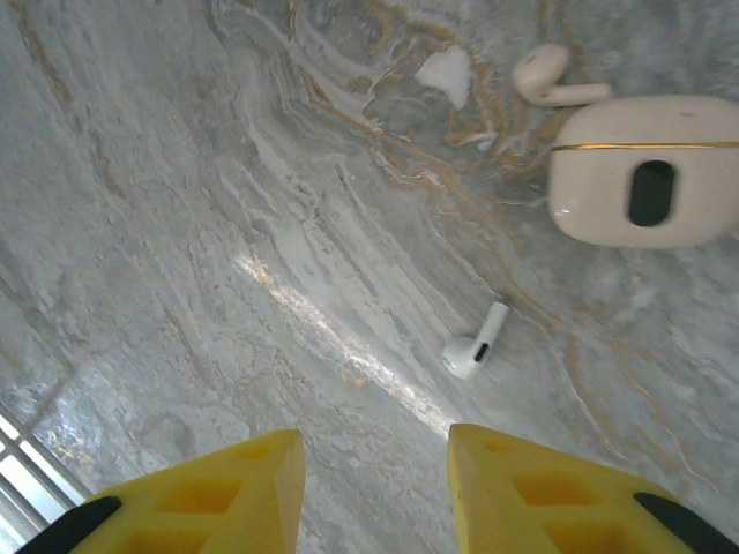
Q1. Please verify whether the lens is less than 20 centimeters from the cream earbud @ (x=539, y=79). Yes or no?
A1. Yes

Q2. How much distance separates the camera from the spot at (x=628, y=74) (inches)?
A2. About 6 inches from the camera.

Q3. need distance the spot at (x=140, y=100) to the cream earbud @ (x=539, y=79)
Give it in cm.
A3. It's about 17 centimeters.

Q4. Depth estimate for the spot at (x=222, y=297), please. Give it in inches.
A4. It's roughly 8 inches from the lens.

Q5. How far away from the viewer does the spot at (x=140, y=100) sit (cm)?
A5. It's roughly 21 centimeters from the lens.

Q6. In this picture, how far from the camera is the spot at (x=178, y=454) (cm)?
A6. The camera is 24 centimeters from the spot at (x=178, y=454).

